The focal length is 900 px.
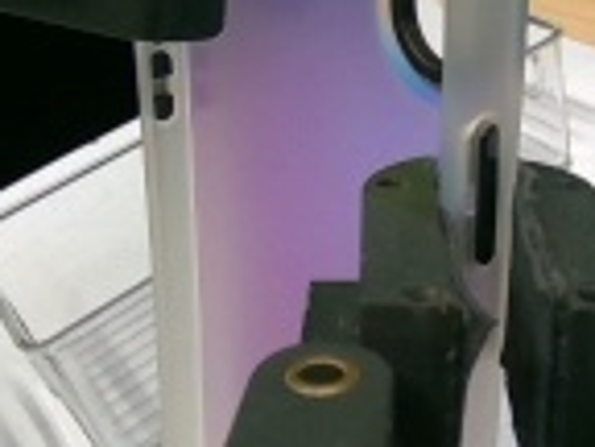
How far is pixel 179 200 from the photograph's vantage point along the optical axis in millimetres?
136

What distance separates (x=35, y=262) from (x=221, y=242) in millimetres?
302

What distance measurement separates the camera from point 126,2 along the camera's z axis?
120mm

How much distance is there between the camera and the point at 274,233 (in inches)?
5.11

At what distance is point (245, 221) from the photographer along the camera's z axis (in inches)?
5.19

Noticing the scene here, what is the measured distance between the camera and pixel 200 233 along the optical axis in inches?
5.45

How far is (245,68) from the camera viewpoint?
0.116m

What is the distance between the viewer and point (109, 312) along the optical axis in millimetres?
327

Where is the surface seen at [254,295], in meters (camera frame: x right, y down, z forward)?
(-0.006, 0.011, 0.138)

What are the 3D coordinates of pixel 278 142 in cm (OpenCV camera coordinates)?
(-0.2, -1.1, 12.0)

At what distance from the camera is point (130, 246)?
0.471m

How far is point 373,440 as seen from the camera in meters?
0.063

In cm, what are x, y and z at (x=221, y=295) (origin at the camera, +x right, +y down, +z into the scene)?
(-1.1, 1.1, 14.3)
